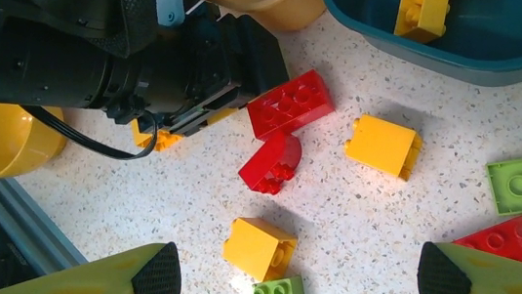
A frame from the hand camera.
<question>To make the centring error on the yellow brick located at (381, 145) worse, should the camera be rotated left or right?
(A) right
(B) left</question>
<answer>(B) left</answer>
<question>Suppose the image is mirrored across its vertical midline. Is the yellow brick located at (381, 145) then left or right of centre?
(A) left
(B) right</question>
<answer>(A) left</answer>
